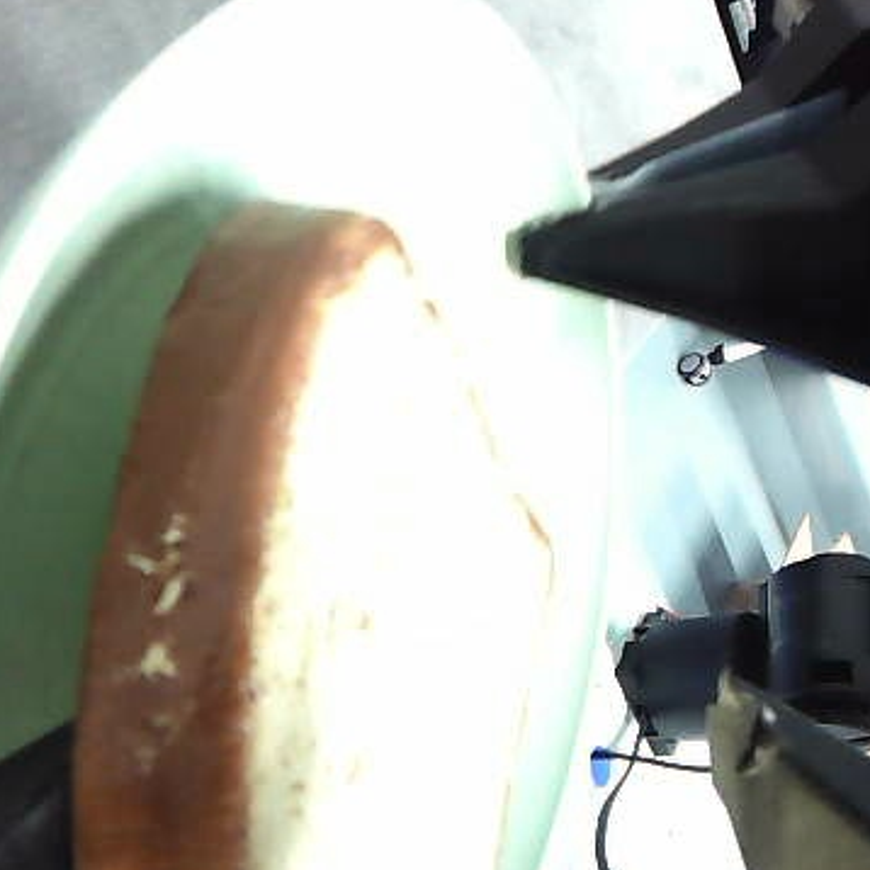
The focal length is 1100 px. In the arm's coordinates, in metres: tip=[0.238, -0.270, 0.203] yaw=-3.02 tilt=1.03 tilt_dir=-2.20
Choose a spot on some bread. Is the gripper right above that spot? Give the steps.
Bread: at (317, 640)
Where the gripper would land: (428, 717)
Offset right in the image ≈ -0.027 m
Offset up in the image ≈ 0.004 m
Image right, in the arm's axes = (cos(yaw), sin(yaw)) = (cos(-3.02), sin(-3.02)) = (-0.993, -0.121)
Image up, in the arm's axes = (-sin(yaw), cos(yaw)) = (0.121, -0.993)
Move = offset right · image right + offset up · image up = -0.027 · (-0.993, -0.121) + 0.004 · (0.121, -0.993) = (0.027, -0.001) m
Target = tip + move = (0.238, -0.270) + (0.027, -0.001) = (0.265, -0.271) m
Distance to move = √(0.027² + (-0.001)²) = 0.027 m
Lined up (within 0.02 m)? 0.027 ≥ 0.02, so no
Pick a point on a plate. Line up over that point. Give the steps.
Plate: at (1, 518)
Where the gripper would land: (428, 717)
Offset right in the image ≈ -0.055 m
Offset up in the image ≈ 0.014 m
Image right, in the arm's axes = (cos(yaw), sin(yaw)) = (cos(-3.02), sin(-3.02)) = (-0.993, -0.121)
Image up, in the arm's axes = (-sin(yaw), cos(yaw)) = (0.121, -0.993)
Move = offset right · image right + offset up · image up = -0.055 · (-0.993, -0.121) + 0.014 · (0.121, -0.993) = (0.056, -0.007) m
Target = tip + move = (0.238, -0.270) + (0.056, -0.007) = (0.294, -0.277) m
Distance to move = √(0.056² + (-0.007)²) = 0.056 m
Lined up already (within 0.02 m)? 0.056 ≥ 0.02, so no
